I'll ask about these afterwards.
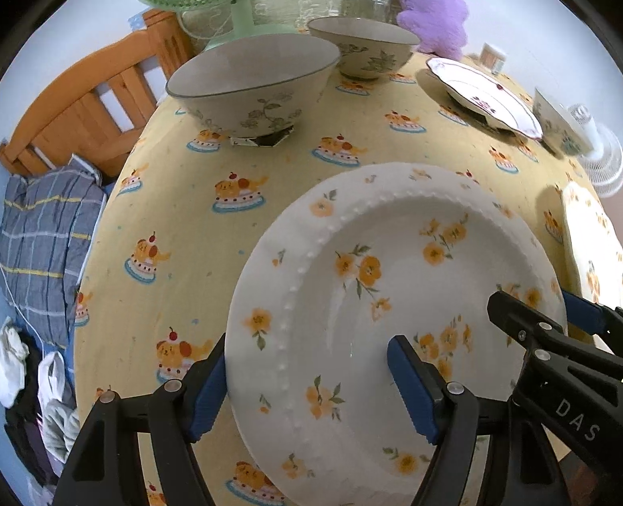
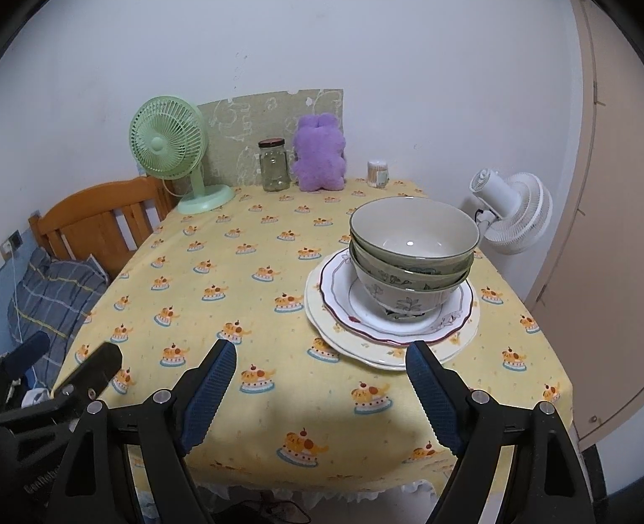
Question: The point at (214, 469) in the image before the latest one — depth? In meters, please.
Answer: 0.093 metres.

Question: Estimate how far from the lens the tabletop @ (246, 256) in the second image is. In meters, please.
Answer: 0.434 metres.

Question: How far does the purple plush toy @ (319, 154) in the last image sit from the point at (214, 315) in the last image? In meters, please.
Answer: 0.486 metres.

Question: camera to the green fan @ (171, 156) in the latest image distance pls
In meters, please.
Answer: 0.483 metres.

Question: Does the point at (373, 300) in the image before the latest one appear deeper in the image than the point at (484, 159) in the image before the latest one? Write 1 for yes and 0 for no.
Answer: 0

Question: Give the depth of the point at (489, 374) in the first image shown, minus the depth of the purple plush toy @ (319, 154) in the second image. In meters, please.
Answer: -0.521 metres.

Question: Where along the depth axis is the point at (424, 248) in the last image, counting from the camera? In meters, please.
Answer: 0.277 metres.

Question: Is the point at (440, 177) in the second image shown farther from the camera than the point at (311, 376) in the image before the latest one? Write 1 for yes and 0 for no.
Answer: 1

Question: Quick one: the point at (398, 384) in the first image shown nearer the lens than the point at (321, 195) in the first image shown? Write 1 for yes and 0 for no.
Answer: 1

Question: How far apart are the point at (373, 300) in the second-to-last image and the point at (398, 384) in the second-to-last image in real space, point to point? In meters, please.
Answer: 0.047 metres.

